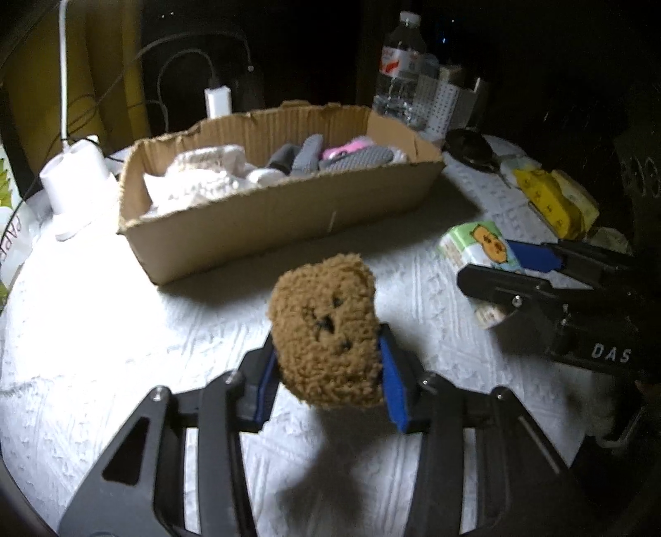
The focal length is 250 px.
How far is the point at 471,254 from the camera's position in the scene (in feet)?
0.430

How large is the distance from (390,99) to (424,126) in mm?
128

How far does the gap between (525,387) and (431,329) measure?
0.333 ft

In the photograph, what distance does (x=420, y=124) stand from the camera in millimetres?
430

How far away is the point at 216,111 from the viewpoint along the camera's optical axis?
0.799 ft

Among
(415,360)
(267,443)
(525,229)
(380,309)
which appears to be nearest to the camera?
(415,360)

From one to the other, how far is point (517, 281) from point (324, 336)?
9.5 centimetres

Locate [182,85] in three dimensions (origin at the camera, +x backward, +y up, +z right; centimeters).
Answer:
(-32.2, 33.7, -27.3)

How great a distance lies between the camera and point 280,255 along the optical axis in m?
0.191

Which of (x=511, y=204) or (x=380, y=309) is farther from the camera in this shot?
(x=511, y=204)

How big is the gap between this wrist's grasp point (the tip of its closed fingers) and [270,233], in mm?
82

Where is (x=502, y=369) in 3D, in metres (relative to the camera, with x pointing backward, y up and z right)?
(-0.149, -0.079, 0.133)

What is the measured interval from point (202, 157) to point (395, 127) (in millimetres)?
198

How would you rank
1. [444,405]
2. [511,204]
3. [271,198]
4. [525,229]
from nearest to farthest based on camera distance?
[444,405] → [271,198] → [525,229] → [511,204]

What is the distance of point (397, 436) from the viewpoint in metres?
0.119

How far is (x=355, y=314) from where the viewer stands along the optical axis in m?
0.103

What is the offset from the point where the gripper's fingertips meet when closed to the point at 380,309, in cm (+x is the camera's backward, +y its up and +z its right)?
(-4.2, 0.5, 3.6)

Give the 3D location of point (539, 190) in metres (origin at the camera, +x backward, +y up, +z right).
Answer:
(-0.281, 0.119, 0.329)

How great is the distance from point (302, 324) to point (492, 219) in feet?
0.941

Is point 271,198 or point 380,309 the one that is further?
point 380,309

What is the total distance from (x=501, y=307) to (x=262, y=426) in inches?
5.09

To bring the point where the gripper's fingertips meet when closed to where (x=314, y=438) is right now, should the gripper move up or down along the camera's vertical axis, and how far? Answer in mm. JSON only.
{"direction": "down", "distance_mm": 60}

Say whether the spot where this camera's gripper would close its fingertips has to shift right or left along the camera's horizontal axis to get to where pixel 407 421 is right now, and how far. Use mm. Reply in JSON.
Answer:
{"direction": "right", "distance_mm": 24}

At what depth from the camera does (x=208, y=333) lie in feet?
0.474

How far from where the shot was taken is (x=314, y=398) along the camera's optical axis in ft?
0.295

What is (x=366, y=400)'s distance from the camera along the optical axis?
95 mm

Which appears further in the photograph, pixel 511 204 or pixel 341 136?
pixel 511 204
